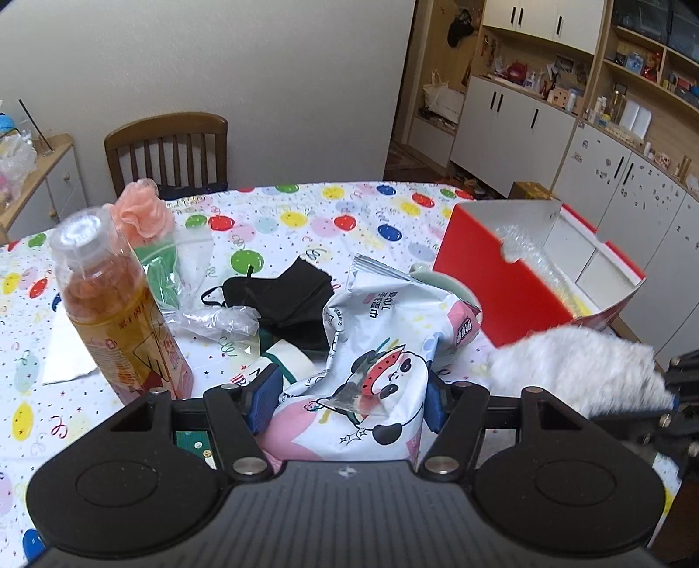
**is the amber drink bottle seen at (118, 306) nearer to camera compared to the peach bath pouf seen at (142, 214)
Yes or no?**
yes

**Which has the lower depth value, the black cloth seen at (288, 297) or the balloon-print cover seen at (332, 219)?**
the black cloth

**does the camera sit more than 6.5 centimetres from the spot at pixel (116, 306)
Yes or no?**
yes

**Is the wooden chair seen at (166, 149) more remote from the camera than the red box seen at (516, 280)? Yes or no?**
yes

